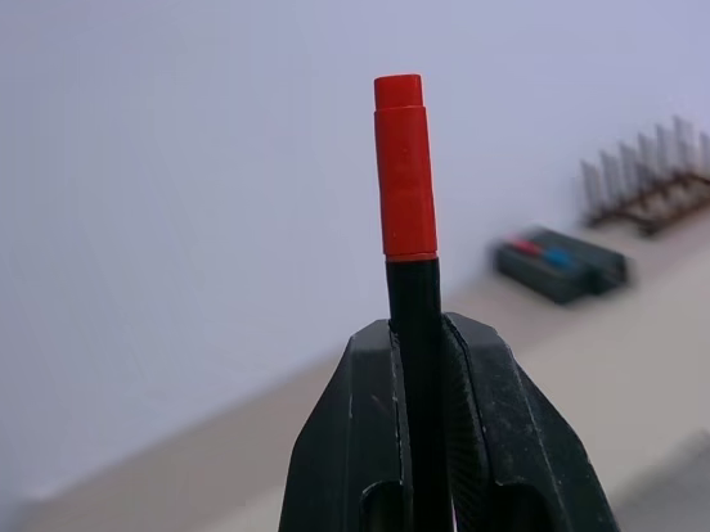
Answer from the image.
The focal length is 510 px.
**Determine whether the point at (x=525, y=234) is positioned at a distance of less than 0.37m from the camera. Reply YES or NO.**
NO

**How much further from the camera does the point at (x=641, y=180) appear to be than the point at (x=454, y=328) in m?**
0.665m

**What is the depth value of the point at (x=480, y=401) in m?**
0.069m

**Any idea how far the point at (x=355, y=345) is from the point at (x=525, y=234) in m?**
0.677m

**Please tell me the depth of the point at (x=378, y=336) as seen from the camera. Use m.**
0.093m

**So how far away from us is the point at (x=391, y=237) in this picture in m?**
0.093m

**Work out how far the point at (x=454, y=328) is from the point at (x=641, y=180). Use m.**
0.799m

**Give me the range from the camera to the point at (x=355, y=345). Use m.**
0.088m

